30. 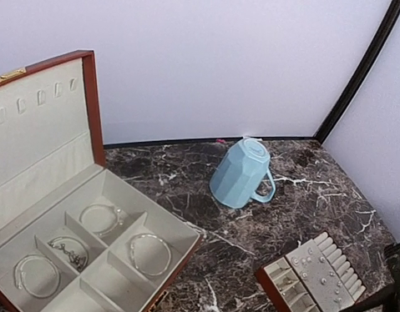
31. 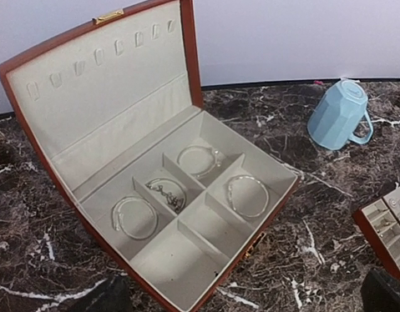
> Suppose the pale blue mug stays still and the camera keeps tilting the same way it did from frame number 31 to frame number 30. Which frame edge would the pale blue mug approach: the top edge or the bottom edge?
the bottom edge
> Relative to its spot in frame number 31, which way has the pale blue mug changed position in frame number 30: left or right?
left
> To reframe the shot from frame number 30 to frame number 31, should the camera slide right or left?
left
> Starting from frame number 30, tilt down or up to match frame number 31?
down
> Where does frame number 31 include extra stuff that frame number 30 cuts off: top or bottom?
bottom
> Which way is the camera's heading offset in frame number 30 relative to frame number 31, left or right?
right
